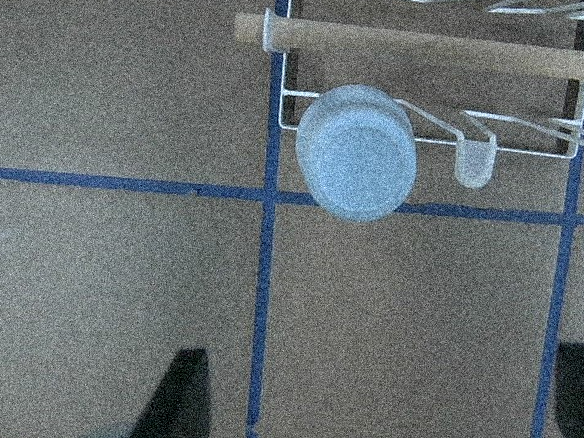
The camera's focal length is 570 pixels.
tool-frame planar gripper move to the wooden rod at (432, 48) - right by 3 cm, up by 9 cm
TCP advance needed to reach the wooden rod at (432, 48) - 11 cm
